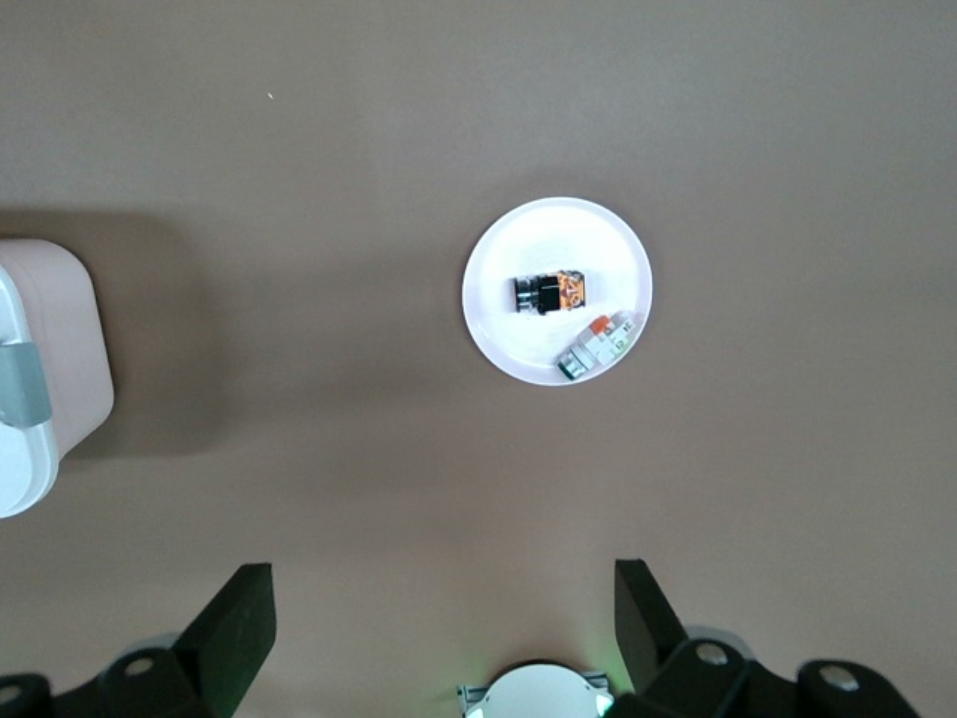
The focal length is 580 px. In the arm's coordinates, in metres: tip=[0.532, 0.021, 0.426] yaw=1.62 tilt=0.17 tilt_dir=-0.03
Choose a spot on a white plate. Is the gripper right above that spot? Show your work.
White plate: at (546, 235)
Going straight down, the gripper lands at: (472, 299)
Offset right in the image ≈ 0.073 m
Offset up in the image ≈ 0.059 m
Image right, in the arm's axes = (cos(yaw), sin(yaw)) = (cos(1.62), sin(1.62)) = (-0.049, 0.999)
Image up, in the arm's axes = (-sin(yaw), cos(yaw)) = (-0.999, -0.049)
Move = offset right * image right + offset up * image up = 0.073 * (-0.049, 0.999) + 0.059 * (-0.999, -0.049) = (-0.063, 0.070) m
Target = tip + move = (0.532, 0.021) + (-0.063, 0.070) = (0.469, 0.091) m
Distance to move = sqrt((-0.063)^2 + 0.070^2) = 0.094 m
Lined up (within 0.02 m)? 0.094 >= 0.02, so no
